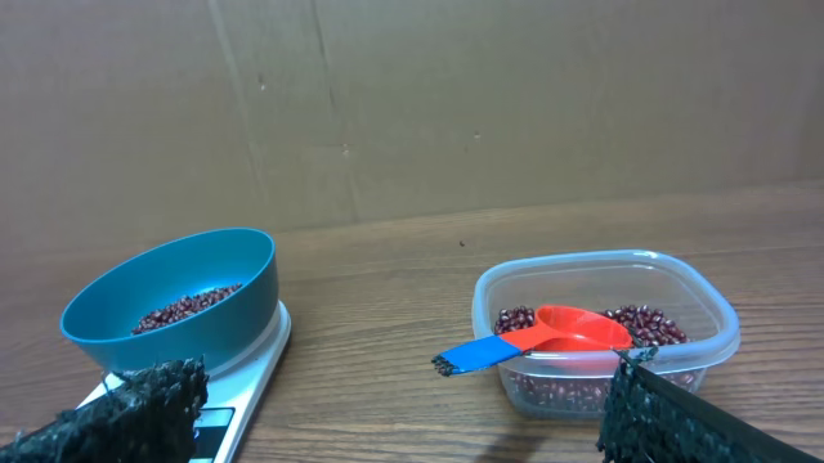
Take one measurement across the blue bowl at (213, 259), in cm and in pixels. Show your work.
Actual span: about 16.5 cm
Edge pixels: (65, 310), (276, 294)
Apparent span = sqrt((276 - 65)^2 + (310 - 294)^2) = 212 px
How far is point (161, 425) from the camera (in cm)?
8.0
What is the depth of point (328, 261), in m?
0.555
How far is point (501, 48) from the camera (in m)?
0.534
